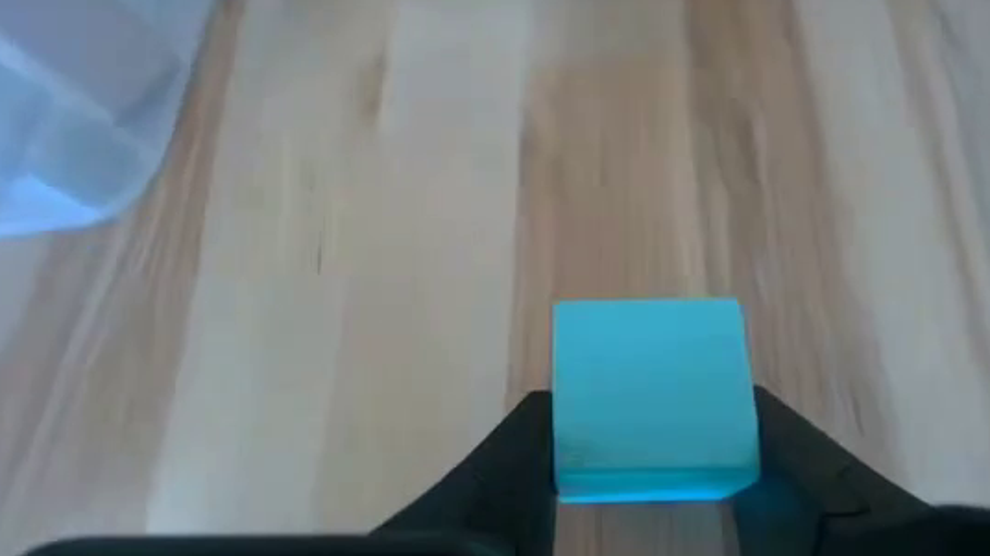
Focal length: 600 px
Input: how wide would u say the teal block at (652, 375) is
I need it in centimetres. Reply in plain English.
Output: The teal block at (652, 375): about 3.0 centimetres.
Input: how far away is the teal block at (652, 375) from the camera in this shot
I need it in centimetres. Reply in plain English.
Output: It's roughly 9.1 centimetres from the lens.
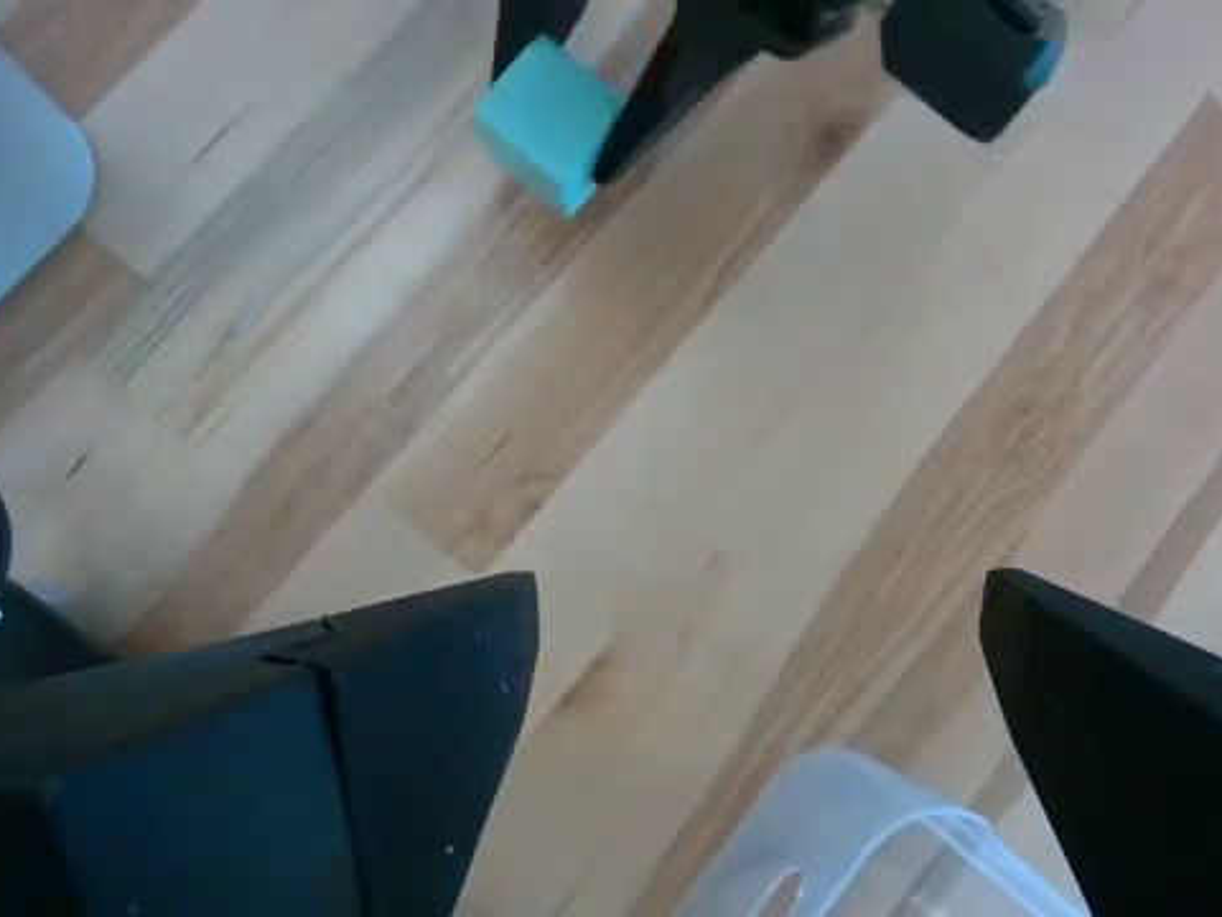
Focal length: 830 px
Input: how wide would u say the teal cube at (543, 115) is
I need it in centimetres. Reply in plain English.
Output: The teal cube at (543, 115): about 3.1 centimetres.
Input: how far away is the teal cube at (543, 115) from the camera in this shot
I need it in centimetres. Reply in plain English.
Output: It's roughly 22.0 centimetres from the lens.
